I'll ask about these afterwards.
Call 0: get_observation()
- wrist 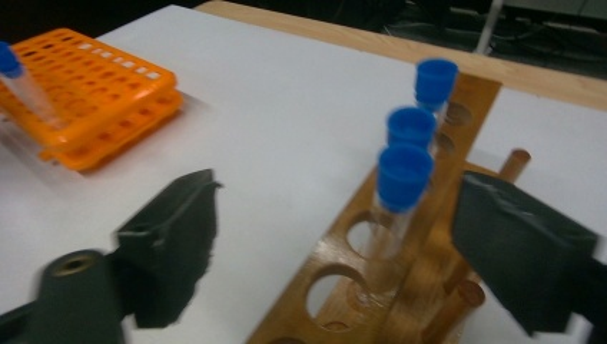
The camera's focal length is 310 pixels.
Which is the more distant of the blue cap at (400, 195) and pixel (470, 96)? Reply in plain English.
Between the blue cap at (400, 195) and pixel (470, 96), the greater distance from the camera belongs to pixel (470, 96).
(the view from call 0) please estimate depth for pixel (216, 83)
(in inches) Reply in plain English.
Pixel (216, 83) has a depth from the camera of 14.7 inches.
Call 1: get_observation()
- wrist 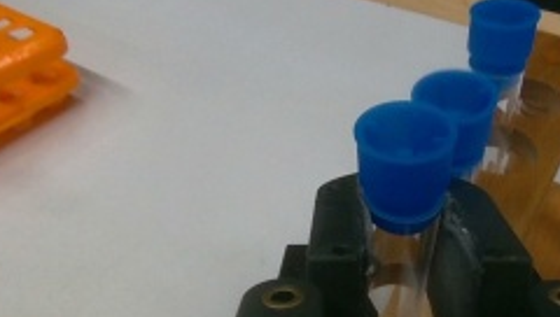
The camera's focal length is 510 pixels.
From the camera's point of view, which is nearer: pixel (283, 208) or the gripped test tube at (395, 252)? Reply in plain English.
Depth-wise, of pixel (283, 208) and the gripped test tube at (395, 252), the nearer is the gripped test tube at (395, 252).
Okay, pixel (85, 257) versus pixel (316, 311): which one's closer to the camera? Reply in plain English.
Out of pixel (85, 257) and pixel (316, 311), closest to the camera is pixel (316, 311).
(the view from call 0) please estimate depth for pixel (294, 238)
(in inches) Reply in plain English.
Pixel (294, 238) lies at roughly 8.7 inches from the camera.
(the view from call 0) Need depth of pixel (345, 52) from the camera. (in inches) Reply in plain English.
Pixel (345, 52) appears at a camera distance of 15.7 inches.
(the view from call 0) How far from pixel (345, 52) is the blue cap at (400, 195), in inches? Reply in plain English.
A string stretched from the blue cap at (400, 195) to pixel (345, 52) would measure 13.6 inches.
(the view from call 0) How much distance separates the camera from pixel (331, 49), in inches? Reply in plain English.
From the lens, pixel (331, 49) is about 16.1 inches away.
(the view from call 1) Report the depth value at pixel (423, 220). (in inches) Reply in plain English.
The camera sees pixel (423, 220) at a depth of 2.8 inches.
